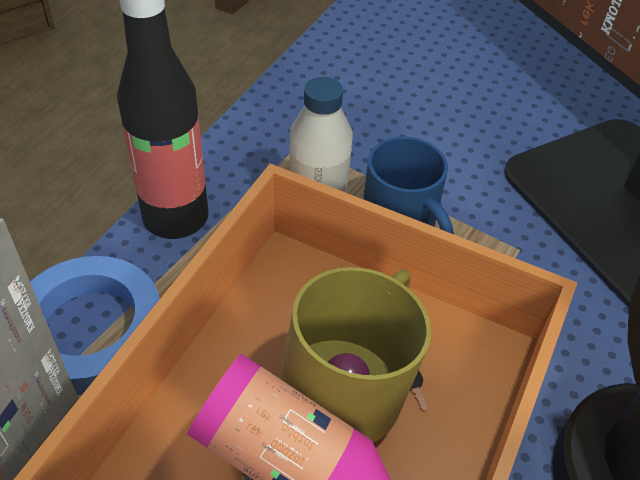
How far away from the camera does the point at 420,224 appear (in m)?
0.586

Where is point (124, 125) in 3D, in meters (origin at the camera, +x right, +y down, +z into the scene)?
(-0.152, -0.089, 0.582)

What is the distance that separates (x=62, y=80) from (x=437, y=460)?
196.2cm

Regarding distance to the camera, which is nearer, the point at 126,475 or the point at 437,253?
the point at 126,475

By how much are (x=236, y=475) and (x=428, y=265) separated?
8.69 inches

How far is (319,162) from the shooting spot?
60.1 centimetres

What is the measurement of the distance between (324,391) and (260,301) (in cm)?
16.3

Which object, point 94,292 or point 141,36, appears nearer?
point 141,36

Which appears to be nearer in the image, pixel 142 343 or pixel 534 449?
pixel 142 343

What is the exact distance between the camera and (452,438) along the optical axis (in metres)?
0.548

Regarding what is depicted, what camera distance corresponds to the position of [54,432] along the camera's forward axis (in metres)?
0.462

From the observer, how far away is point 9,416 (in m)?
0.457

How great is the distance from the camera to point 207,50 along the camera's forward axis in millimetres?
2320

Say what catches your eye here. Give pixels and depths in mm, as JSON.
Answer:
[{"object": "bottle", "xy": [161, 125], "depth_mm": 566}]

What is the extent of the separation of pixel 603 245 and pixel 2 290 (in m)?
0.497

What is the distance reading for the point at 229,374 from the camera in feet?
1.472

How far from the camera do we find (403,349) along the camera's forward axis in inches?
21.00

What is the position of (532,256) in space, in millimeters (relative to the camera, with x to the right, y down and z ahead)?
(189, 15, 669)
